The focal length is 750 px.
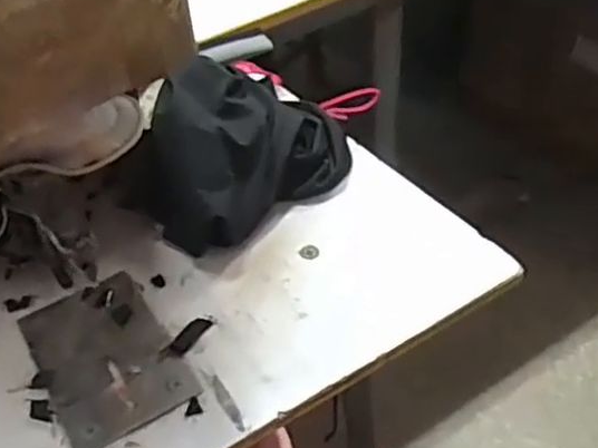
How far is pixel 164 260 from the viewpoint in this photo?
24.60 inches

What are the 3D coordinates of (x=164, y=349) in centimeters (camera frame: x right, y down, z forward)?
(-10.1, 9.1, 55.6)

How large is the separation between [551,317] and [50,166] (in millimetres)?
1069

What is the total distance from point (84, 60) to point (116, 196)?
11.84 inches

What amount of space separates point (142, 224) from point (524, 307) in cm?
82.4

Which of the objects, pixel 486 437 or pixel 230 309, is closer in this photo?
pixel 230 309

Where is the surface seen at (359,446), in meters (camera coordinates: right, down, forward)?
(0.057, 0.217, 0.772)

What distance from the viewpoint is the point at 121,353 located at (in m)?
0.554

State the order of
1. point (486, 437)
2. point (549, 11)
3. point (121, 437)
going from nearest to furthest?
point (121, 437) → point (486, 437) → point (549, 11)

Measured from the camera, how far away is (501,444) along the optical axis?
4.163 feet

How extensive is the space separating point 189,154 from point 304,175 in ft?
0.376

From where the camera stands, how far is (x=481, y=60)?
1552mm

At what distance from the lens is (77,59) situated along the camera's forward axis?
0.385 m

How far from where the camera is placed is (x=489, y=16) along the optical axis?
1.521m

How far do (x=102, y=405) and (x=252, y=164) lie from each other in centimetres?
23.1

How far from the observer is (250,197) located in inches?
24.89

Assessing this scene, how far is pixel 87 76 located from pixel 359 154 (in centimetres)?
36.2

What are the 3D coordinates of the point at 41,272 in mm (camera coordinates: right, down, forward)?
(-217, 40, 619)

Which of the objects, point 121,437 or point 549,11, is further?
point 549,11

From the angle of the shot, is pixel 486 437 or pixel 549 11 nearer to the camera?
pixel 486 437

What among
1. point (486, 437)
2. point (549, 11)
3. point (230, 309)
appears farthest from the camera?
point (549, 11)

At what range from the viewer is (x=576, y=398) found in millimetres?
1297

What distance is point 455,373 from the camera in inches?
49.64
